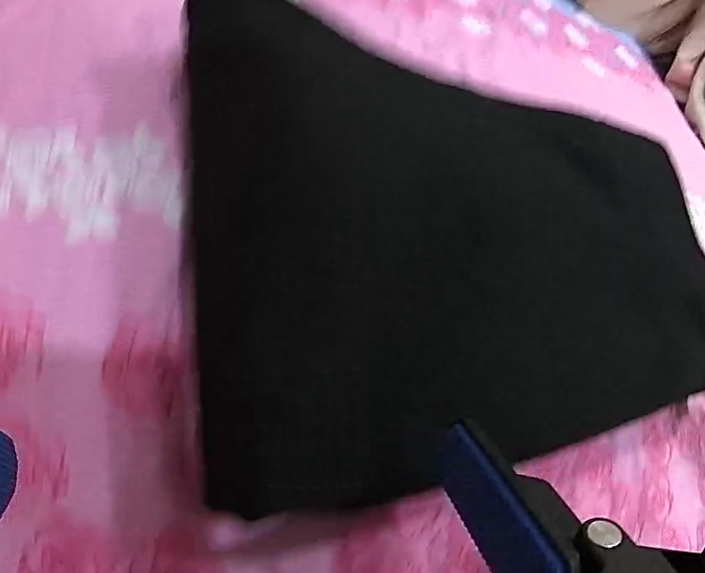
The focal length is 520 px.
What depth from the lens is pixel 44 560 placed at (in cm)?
11.4

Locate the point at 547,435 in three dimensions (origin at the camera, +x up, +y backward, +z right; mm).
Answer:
(-55, -182, 76)

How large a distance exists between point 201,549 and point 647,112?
2.125ft

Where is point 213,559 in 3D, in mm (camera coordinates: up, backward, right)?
(-83, -137, -38)

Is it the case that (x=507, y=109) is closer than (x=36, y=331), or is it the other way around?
(x=36, y=331)

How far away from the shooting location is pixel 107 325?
6.31 inches

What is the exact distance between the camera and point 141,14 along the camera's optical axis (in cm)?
26.5

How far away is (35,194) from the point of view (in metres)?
0.173

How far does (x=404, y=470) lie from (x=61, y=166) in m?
0.174

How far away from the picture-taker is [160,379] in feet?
0.521

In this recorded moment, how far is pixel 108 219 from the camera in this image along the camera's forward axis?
0.181 m

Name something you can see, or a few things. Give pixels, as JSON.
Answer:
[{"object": "black pants", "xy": [413, 250]}]

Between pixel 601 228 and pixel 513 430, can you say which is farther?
pixel 601 228

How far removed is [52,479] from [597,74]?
0.625m

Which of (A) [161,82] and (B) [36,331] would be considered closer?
(B) [36,331]

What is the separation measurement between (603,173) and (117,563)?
11.35 inches

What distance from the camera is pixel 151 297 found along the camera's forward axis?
17.2cm

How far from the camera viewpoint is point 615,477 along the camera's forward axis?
22.3 centimetres
